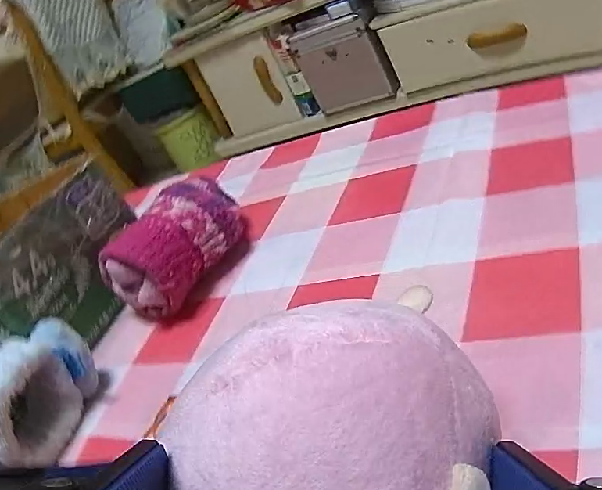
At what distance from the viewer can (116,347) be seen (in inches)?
15.37

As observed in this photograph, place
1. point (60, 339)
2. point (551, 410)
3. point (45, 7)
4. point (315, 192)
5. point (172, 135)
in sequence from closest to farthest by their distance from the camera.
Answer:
1. point (551, 410)
2. point (60, 339)
3. point (315, 192)
4. point (45, 7)
5. point (172, 135)

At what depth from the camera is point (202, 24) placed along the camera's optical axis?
155.8cm

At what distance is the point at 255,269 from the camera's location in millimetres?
392

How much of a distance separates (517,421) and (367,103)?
1.264 m

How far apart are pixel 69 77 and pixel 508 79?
3.875 feet

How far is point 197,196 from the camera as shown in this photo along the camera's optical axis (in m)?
0.388

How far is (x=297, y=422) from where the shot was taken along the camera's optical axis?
0.115 meters

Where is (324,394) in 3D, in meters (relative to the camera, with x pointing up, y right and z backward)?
(-0.031, 0.005, -0.118)

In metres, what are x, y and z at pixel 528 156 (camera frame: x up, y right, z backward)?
(0.061, 0.148, -0.360)

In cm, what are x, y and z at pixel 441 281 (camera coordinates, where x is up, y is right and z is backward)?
(-1.8, 7.3, -29.9)

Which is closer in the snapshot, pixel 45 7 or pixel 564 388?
pixel 564 388

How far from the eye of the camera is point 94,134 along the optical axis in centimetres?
171.5

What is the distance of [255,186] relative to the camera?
1.681 ft

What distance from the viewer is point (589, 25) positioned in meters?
1.096

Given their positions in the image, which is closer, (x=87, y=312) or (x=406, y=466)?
(x=406, y=466)

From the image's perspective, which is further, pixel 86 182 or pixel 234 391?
pixel 86 182

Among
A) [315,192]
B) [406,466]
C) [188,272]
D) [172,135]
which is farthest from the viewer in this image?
[172,135]

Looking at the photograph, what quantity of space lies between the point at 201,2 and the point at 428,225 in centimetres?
144.5

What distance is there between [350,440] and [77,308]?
0.294 metres

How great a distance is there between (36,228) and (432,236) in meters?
0.243

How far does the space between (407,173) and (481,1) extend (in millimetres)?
958

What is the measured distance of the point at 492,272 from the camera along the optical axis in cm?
28.7
